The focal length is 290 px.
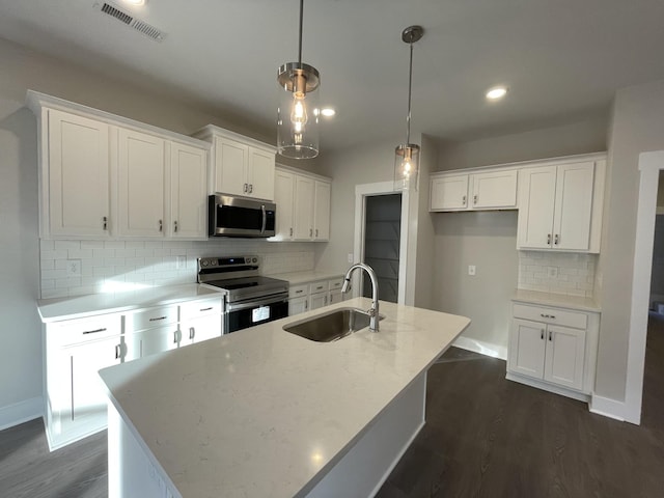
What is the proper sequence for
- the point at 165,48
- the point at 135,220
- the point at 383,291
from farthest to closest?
the point at 383,291 → the point at 135,220 → the point at 165,48

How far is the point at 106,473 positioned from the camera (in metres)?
1.77

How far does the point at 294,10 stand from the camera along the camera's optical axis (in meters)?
1.67

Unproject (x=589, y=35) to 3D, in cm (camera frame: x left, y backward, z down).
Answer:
(-158, -179, -131)

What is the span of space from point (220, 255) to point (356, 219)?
1833 millimetres

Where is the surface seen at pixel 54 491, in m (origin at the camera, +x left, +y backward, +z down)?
(1.57, -1.65, 1.37)

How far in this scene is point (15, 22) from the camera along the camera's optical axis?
1831 millimetres

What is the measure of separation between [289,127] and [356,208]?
2728mm

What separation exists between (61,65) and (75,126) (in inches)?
24.2

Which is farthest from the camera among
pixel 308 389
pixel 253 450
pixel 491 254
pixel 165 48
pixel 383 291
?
pixel 383 291

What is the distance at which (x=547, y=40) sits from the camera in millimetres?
1845

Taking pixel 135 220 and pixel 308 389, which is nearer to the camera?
pixel 308 389

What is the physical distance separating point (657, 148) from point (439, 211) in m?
1.85

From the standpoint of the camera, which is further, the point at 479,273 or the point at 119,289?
the point at 479,273

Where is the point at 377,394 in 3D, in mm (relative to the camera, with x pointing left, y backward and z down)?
(-157, -1015, 507)

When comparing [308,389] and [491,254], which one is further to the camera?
[491,254]

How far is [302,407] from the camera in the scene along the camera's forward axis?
0.93 meters

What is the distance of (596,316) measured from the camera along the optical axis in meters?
2.55

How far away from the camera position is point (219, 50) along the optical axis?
2.04 metres

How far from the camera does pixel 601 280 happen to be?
2.54 metres

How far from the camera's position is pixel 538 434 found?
2211 millimetres

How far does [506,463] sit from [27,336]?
3.55m

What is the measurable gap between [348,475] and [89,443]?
1858 millimetres
